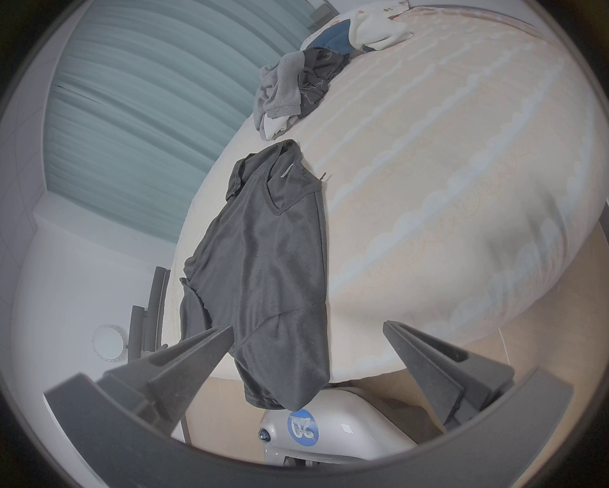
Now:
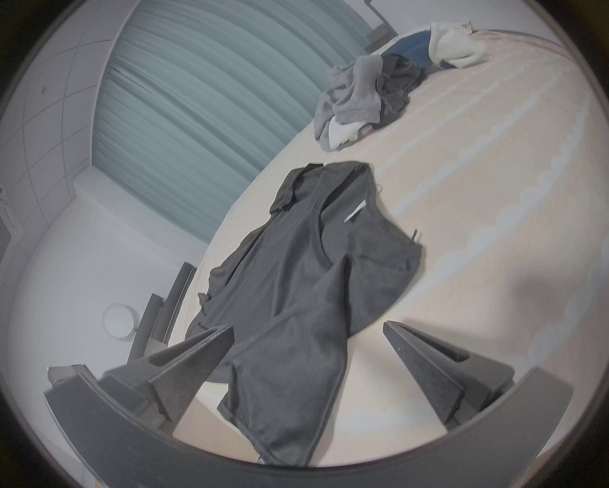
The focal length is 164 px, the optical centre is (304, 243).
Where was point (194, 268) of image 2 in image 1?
[167, 270]
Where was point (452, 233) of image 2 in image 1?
[327, 191]
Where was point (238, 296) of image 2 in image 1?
[211, 270]
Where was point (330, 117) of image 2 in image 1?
[264, 112]
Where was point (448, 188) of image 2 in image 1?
[330, 162]
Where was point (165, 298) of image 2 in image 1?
[146, 307]
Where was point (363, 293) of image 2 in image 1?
[280, 237]
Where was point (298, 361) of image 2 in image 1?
[253, 290]
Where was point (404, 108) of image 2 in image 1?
[323, 97]
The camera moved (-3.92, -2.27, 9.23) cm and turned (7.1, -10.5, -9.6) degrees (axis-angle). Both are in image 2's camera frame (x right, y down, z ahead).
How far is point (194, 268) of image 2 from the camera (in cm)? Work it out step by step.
Same point in image 1: (167, 270)
Lens distortion: too large to triangulate
Depth by eye ≈ 221.5 cm
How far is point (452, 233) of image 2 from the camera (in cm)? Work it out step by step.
Same point in image 1: (327, 191)
Lens distortion: too large to triangulate
Depth by eye ≈ 9.5 cm
